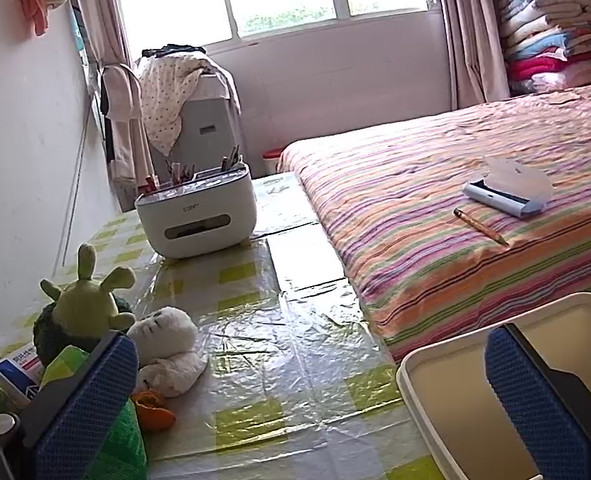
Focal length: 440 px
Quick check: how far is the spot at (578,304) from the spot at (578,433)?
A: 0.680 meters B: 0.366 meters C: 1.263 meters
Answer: B: 0.366 meters
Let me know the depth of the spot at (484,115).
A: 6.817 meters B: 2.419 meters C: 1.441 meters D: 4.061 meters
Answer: C: 1.441 meters
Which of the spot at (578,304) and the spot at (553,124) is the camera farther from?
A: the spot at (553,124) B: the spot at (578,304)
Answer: A: the spot at (553,124)
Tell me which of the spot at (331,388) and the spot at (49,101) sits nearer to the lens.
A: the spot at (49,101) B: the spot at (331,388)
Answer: B: the spot at (331,388)
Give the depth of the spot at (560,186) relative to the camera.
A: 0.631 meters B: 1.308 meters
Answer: A: 0.631 meters
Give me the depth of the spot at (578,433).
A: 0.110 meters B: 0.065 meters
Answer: B: 0.065 meters
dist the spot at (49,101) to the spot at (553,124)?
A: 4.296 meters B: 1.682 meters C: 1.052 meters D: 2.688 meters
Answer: B: 1.682 meters
